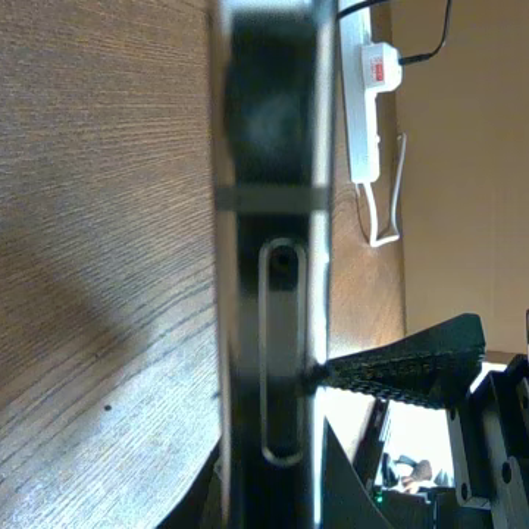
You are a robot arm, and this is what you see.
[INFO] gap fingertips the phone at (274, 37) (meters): 0.073
